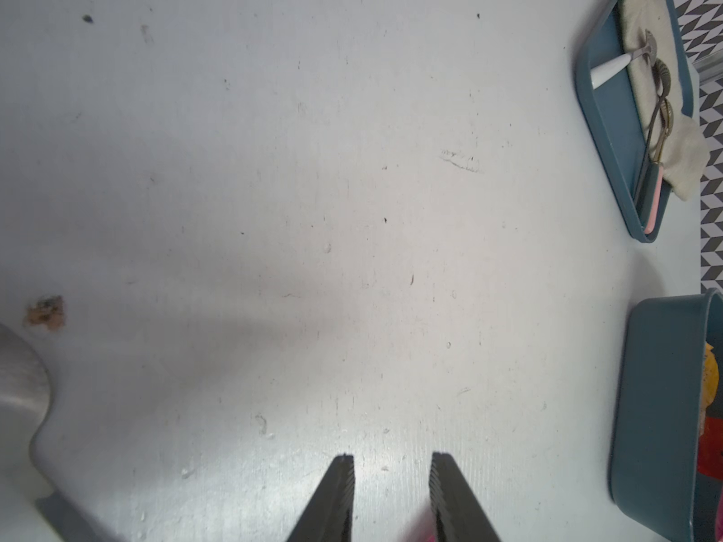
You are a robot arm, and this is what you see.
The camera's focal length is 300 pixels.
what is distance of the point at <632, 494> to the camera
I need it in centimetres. 28.6
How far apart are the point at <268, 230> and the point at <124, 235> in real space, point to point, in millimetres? 51
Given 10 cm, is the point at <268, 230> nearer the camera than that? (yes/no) No.
